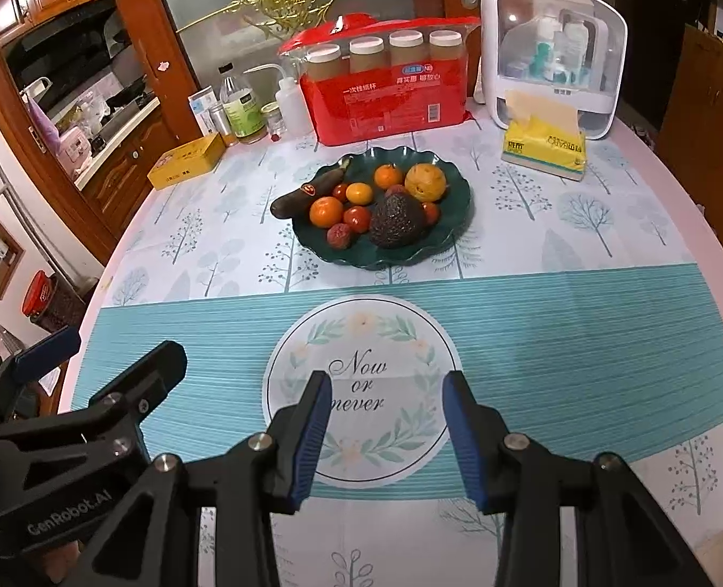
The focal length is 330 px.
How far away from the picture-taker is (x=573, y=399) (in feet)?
0.833

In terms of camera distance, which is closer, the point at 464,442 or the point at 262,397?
the point at 464,442

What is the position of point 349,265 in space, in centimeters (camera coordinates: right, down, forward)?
(-1.5, -3.4, 39.7)

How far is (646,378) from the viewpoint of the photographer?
0.239 metres

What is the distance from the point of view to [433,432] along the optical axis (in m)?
0.271

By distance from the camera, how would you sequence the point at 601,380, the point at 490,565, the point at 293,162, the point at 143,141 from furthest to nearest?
the point at 143,141, the point at 293,162, the point at 601,380, the point at 490,565

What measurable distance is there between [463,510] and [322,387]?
21.7cm

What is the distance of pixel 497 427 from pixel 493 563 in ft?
0.756

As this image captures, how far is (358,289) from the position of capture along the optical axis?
37.4cm

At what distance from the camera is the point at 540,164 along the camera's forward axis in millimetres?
426

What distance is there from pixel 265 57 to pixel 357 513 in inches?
33.28

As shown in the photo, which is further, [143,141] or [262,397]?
[143,141]

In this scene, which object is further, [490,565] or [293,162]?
[293,162]

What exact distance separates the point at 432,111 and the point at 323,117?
19.4 centimetres

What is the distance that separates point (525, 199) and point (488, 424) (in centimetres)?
41.2

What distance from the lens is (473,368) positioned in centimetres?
29.6

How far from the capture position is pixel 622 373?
0.823ft

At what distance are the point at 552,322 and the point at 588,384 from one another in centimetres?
7.8

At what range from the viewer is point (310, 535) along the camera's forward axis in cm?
23.5

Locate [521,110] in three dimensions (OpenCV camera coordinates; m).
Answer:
(0.245, -0.289, 0.409)

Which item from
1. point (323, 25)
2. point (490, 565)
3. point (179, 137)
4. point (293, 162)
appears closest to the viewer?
point (490, 565)

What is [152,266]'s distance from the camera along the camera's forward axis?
48.8cm

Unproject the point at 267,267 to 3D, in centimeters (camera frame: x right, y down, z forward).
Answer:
(-12.5, -3.4, 42.3)
